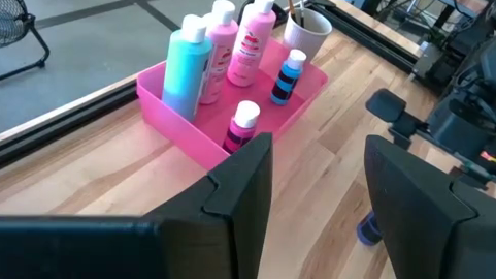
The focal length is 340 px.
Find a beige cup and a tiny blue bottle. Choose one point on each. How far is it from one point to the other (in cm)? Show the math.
Beige cup: at (304, 38), depth ≈ 58.4 cm
Tiny blue bottle: at (293, 64), depth ≈ 52.2 cm
Gap across the image ≈ 5.5 cm
Depth gap = 58.4 - 52.2 = 6.2 cm
Total distance = √(gap across the image² + depth gap²) = √(5.5² + 6.2²) = 8.3 cm
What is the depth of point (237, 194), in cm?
6.7
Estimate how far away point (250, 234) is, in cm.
7.3
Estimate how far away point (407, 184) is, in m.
0.07
